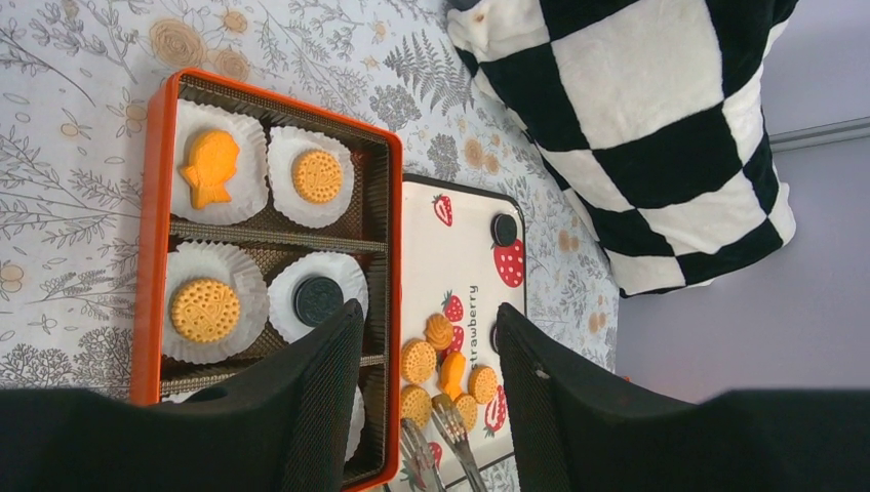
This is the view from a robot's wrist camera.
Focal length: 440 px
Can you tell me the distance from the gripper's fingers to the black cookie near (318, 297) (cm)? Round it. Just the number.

27

